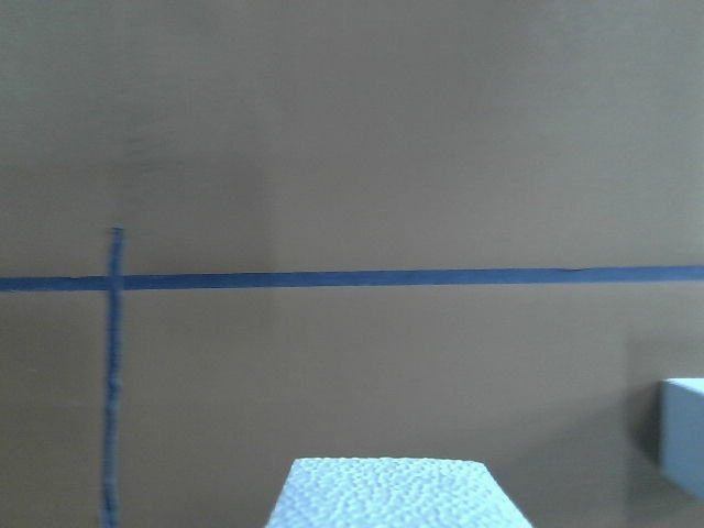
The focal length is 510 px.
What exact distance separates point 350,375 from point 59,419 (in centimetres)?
19.7

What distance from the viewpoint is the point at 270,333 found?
338mm

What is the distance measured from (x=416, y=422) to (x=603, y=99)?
0.799ft

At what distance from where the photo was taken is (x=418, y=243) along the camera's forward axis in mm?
336

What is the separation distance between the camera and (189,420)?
339mm

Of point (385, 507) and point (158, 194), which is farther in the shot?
point (158, 194)

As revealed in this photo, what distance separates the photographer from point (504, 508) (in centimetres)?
10.8

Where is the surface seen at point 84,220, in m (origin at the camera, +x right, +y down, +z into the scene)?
(-0.180, -0.031, 0.343)

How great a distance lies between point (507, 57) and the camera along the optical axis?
13.18 inches

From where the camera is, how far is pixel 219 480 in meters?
0.338

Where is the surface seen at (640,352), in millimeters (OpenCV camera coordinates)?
(187, 55, 331)

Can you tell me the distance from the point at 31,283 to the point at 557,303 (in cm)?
35.0

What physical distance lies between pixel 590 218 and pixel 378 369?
0.169 meters

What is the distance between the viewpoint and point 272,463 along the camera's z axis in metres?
0.337

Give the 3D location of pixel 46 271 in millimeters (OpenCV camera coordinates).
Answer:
(-206, 3, 343)

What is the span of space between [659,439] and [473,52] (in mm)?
279

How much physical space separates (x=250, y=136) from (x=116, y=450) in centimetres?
22.7

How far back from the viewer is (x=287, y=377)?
0.338m

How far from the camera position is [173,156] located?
0.342 metres

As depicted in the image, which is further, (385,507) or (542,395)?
(542,395)
